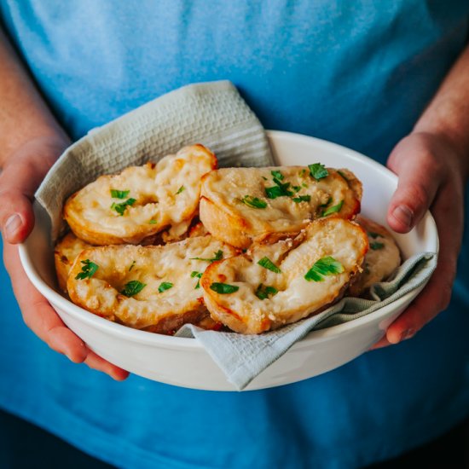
[request] What's the garlic bread slice at [146, 281]'s width in meters? Reply in plain English.
[reply] Looks like 0.059 meters.
[request] What's the chopped parsley garnish at [324, 269]'s width in meters? Reply in plain English.
[reply] Looks like 0.014 meters.
[request] Report the depth value at the waffle weave kitchen towel at [160, 139]. Use meters. Reply in plain English.
[reply] Its depth is about 0.753 meters.
[request] Please tell me how long the chopped parsley garnish at [324, 269] is. Use meters. Reply in plain English.
[reply] It's about 0.025 meters long.
[request] What is the real-world size of the garlic bread slice at [146, 281] at its longest in meters? Reply in plain English.
[reply] 0.117 meters end to end.
[request] Compute the norm of the vector from the garlic bread slice at [146, 281] to the light green cloth napkin at [278, 342]. Use meters. Reply in plain English.
[reply] Straight line: 0.122 meters.
